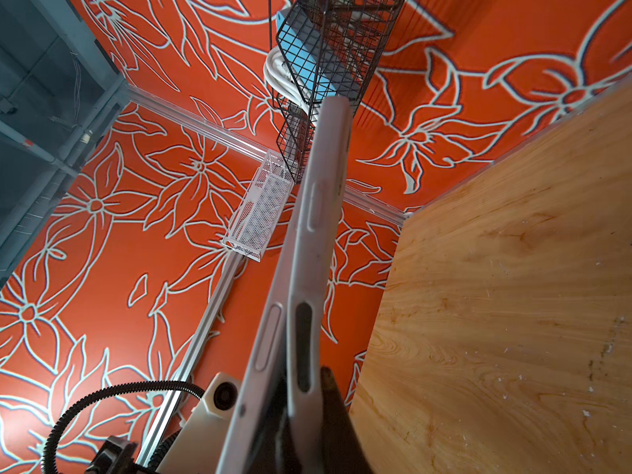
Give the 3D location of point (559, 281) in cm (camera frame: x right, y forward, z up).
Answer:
(25.9, 29.2, -4.4)

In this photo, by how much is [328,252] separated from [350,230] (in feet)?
2.52

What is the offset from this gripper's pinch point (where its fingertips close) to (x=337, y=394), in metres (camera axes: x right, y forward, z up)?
(0.010, -0.016, 0.005)

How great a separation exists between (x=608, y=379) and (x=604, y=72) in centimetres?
33.7

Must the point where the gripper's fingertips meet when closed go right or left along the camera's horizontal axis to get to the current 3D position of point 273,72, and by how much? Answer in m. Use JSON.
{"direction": "left", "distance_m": 0.064}

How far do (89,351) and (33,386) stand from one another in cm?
13.2

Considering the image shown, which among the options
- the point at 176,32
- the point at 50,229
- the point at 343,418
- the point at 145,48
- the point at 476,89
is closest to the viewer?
the point at 343,418

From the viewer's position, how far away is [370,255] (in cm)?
83.4

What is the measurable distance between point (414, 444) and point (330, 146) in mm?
471

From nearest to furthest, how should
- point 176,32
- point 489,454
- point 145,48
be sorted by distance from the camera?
1. point 489,454
2. point 176,32
3. point 145,48

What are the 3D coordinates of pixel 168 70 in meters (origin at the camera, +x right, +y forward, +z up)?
(-0.379, 0.657, 0.400)

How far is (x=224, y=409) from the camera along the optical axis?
0.25m

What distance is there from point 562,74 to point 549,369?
34.5 centimetres

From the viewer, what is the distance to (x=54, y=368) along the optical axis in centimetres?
64.5

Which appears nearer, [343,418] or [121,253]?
[343,418]

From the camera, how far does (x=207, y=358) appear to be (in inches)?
27.66

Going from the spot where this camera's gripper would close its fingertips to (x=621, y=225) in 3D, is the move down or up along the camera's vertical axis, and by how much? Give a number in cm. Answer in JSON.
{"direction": "up", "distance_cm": 5.8}

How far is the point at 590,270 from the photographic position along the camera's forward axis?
0.879 feet

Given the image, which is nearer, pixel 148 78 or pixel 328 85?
pixel 328 85

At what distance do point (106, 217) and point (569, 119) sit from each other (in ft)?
3.31

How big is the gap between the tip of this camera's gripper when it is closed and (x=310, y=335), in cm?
3.1

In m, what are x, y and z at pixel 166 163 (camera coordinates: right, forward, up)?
(-0.460, 0.793, 0.212)

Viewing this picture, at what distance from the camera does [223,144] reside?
0.83 m

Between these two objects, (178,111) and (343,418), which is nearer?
(343,418)

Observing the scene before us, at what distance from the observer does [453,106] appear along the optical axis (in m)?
0.45

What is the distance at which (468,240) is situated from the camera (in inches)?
18.60

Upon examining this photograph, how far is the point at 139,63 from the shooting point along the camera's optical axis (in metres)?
0.68
